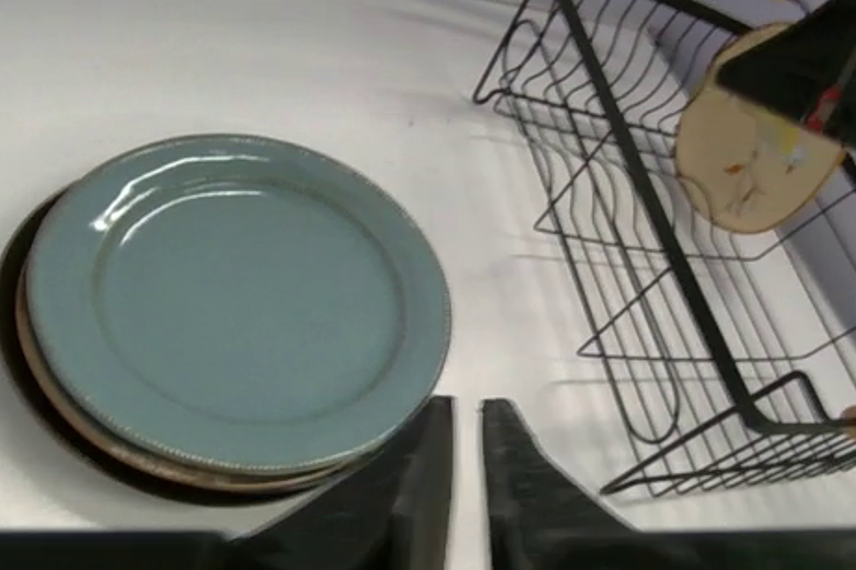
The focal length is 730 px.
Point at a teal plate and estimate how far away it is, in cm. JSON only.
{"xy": [238, 303], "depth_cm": 41.1}
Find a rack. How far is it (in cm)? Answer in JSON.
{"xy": [725, 385], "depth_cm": 41.0}
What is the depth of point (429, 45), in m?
0.697
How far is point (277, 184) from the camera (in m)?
0.458
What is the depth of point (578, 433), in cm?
53.1
